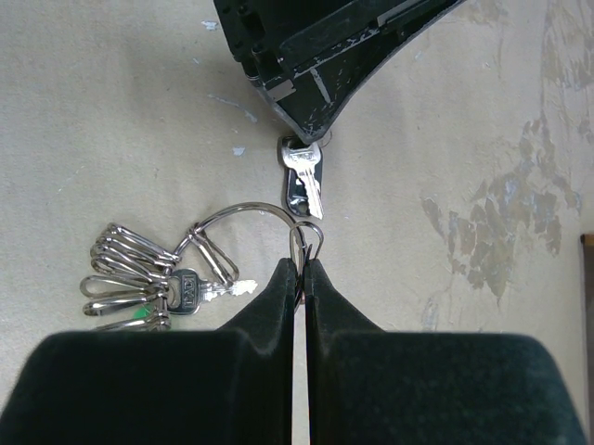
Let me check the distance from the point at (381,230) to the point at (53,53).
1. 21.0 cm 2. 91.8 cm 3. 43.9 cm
1
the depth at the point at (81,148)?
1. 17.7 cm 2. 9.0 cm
1
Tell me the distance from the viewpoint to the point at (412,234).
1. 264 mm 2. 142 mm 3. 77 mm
1
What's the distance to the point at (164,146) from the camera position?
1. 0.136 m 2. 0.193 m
2
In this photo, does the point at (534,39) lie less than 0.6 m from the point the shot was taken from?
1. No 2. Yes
2
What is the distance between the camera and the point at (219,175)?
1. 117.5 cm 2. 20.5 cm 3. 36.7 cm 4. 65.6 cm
2
